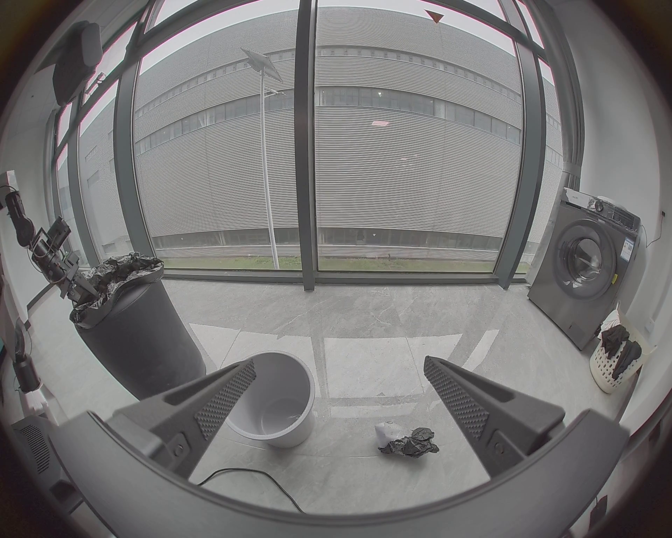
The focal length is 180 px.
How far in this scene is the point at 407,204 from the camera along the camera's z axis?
95.9cm

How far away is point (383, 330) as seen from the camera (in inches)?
30.64

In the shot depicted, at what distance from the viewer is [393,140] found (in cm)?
80.8

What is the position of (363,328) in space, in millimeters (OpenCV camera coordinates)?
(126, 264, 792)

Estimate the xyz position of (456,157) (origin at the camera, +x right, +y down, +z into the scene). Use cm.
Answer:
(69.1, -63.8, 81.0)

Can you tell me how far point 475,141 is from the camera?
0.746m

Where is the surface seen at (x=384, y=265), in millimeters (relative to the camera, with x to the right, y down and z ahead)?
(311, -28, 1137)

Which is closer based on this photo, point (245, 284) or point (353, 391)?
point (353, 391)

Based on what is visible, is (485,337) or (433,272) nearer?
(485,337)

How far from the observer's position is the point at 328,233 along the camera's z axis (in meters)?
1.055

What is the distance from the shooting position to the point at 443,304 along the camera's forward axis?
2.963 feet

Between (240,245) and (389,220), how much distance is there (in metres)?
0.945

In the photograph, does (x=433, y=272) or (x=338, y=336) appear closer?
(x=338, y=336)

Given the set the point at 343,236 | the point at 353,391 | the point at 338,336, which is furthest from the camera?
the point at 343,236

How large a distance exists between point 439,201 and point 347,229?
1.875ft

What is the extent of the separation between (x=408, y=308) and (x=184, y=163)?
1.584 metres

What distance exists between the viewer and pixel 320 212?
99.9cm

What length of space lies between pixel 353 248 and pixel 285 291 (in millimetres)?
486

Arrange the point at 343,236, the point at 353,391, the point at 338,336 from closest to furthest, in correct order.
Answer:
the point at 353,391, the point at 338,336, the point at 343,236

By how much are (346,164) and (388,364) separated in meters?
0.957

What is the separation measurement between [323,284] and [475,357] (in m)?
0.882

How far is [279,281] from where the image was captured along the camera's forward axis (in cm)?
112.9

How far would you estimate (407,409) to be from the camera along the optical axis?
1.552 ft
